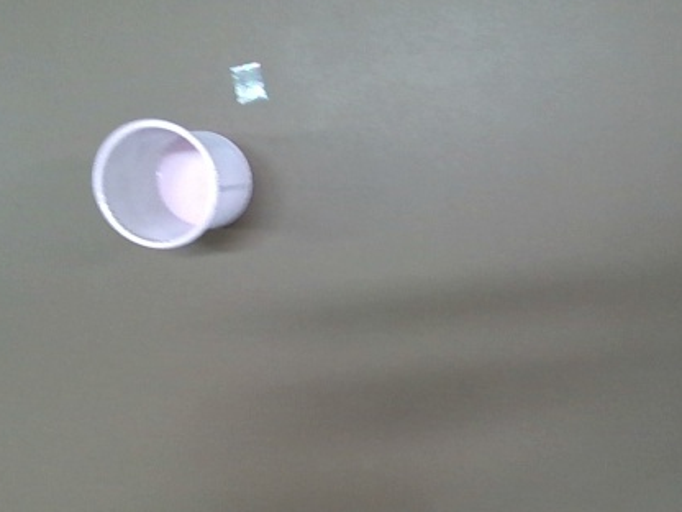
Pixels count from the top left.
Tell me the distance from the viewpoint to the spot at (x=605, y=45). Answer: The camera is 0.499 m from the spot at (x=605, y=45).
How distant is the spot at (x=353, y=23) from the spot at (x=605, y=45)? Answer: Estimated: 0.202 m.
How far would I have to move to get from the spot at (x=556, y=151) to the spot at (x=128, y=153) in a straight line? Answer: Close to 0.342 m.
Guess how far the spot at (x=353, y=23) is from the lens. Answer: Somewhere near 0.524 m.
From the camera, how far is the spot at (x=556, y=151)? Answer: 0.516 m, roughly.
